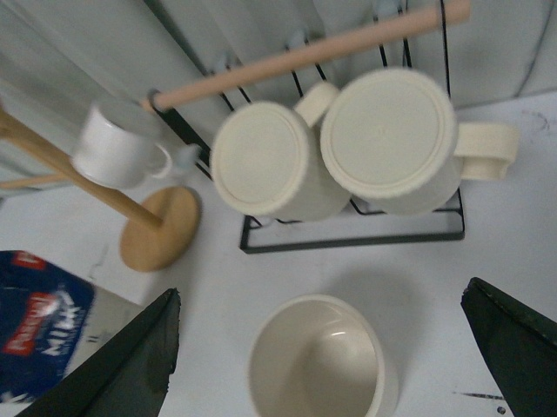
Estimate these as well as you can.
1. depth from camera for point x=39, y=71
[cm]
34.6 cm
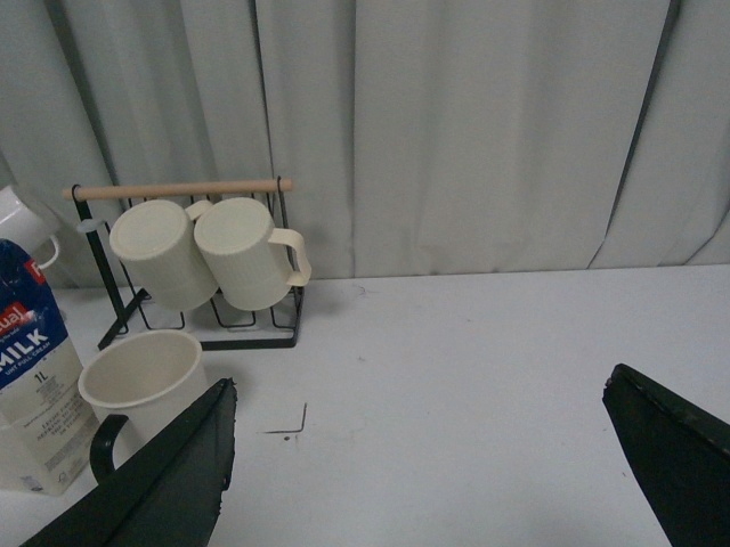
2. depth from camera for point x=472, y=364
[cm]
49.3 cm
